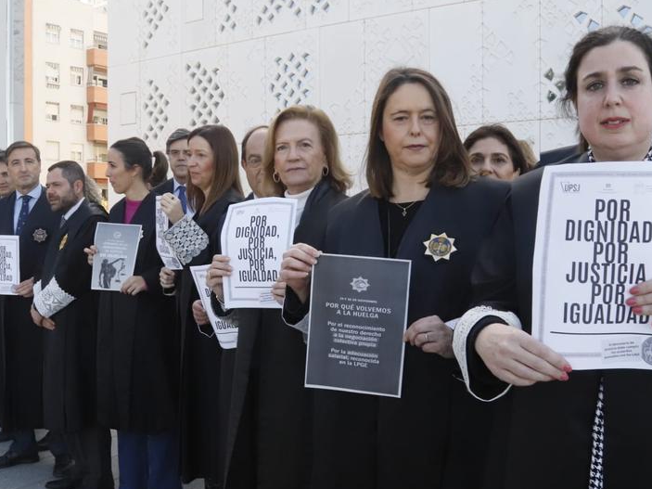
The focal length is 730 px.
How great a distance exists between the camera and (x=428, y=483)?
2278 millimetres

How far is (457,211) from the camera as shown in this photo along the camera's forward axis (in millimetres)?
2439

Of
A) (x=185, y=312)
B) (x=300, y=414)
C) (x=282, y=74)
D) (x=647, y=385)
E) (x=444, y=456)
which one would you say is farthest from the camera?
(x=282, y=74)

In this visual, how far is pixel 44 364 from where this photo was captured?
488 centimetres

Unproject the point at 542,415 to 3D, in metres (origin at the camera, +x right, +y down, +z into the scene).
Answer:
(0.51, 0.41, 1.76)

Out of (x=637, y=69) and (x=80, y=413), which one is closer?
(x=637, y=69)

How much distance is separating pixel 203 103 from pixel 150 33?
7.80ft

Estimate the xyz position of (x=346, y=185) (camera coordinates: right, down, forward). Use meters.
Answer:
(0.09, -0.26, 3.24)

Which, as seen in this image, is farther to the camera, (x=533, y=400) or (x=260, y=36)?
(x=260, y=36)

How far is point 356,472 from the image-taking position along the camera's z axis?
2413 millimetres

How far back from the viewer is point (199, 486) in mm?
5048

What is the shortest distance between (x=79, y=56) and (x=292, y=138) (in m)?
52.0

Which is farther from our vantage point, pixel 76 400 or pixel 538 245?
pixel 76 400

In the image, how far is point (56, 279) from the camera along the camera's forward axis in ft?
14.9

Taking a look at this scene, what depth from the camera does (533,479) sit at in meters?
1.75

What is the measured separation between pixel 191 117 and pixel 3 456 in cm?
1095

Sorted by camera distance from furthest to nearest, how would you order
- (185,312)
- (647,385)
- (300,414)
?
(185,312) > (300,414) > (647,385)

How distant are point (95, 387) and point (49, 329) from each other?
0.52 metres

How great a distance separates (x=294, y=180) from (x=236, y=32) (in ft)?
40.0

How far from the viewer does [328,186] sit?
315 centimetres

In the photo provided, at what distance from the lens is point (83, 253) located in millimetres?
4568

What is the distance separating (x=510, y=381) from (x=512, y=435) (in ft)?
0.65

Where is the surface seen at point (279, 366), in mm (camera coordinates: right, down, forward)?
(-189, 495, 2916)
